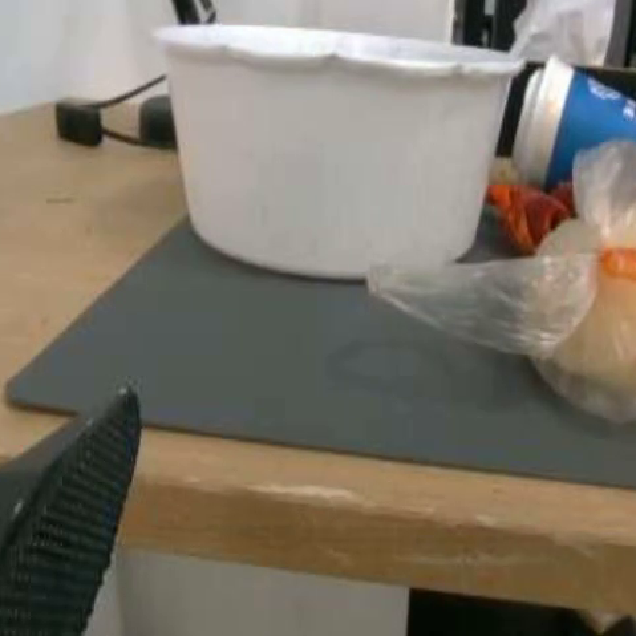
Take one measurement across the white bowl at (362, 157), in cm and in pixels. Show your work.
True size ≈ 17.8 cm
Endpoints: (178, 140), (487, 169)
Apparent size = √((487 - 178)² + (169 - 140)²) = 310 px
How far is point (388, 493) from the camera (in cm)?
21.6
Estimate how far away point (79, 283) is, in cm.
34.7
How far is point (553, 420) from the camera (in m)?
0.256
